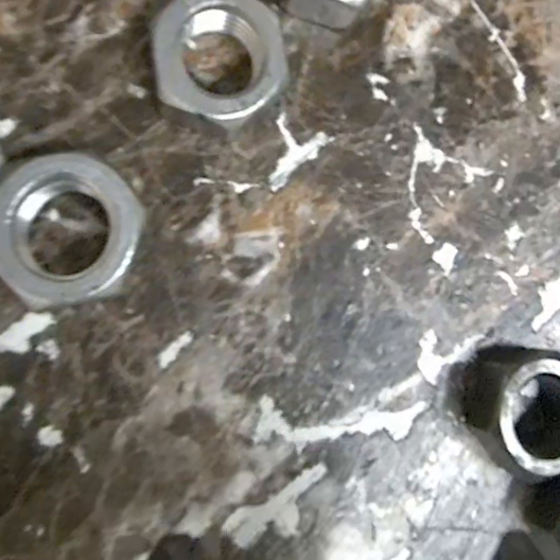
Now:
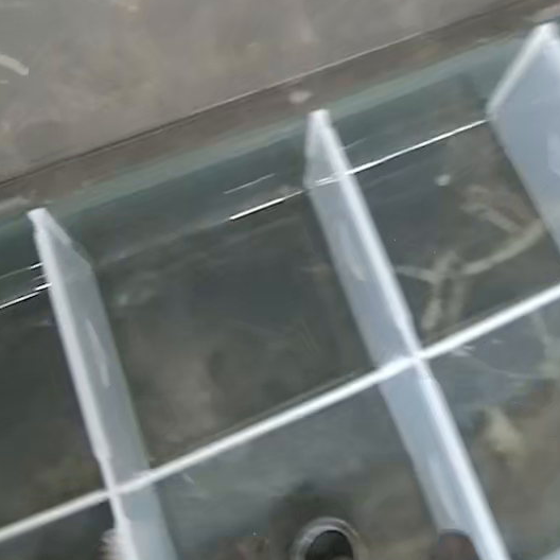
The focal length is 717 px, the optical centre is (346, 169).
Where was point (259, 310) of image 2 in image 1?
out of view
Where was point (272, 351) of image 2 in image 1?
out of view
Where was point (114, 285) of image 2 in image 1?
out of view
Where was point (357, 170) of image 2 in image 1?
out of view
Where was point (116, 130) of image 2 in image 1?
out of view
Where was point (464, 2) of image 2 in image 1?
out of view
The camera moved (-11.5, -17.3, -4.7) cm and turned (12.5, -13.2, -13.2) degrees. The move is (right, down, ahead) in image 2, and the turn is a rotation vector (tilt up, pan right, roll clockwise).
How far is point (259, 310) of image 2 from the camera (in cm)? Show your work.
In image 1: out of view, so can't triangulate
Estimated depth ≈ 22.2 cm
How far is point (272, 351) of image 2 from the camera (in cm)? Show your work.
In image 1: out of view, so can't triangulate
Estimated depth ≈ 21.9 cm
